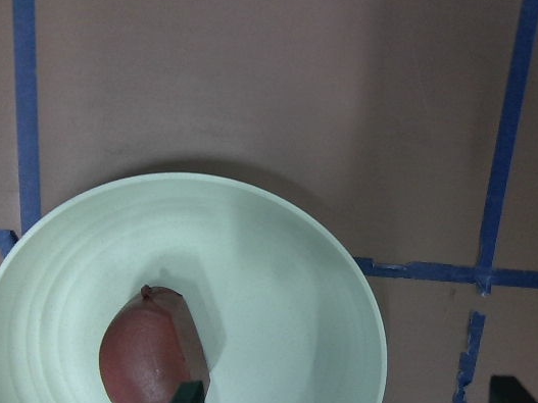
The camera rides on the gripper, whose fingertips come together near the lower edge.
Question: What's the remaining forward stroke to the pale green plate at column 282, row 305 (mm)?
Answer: 93 mm

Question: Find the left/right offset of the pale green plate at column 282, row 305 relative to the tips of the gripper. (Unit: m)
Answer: left 0.026 m

